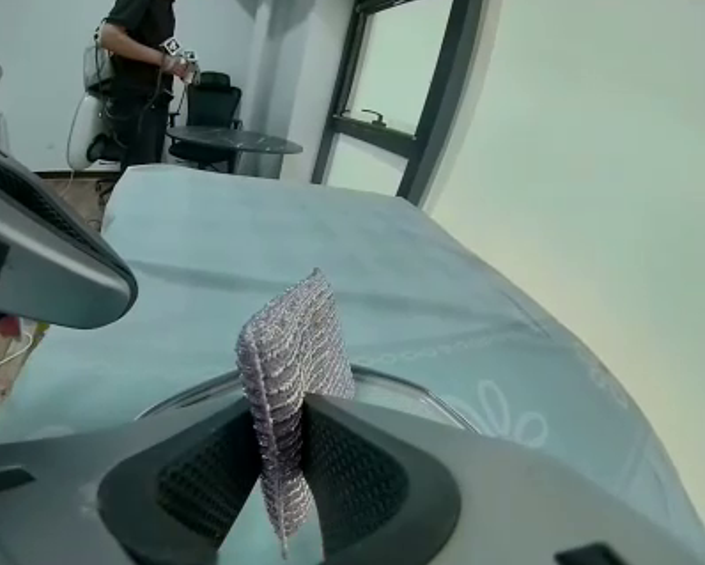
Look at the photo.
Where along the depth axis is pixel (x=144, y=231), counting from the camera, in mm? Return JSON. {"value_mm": 274}
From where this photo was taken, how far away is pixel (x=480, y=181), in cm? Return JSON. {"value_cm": 97.2}
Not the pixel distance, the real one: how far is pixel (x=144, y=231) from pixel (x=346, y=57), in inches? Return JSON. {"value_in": 73.7}
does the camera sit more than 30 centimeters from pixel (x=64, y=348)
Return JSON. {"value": false}
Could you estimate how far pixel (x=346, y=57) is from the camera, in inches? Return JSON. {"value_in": 57.3}
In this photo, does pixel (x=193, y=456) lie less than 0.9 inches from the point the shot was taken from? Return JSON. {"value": false}
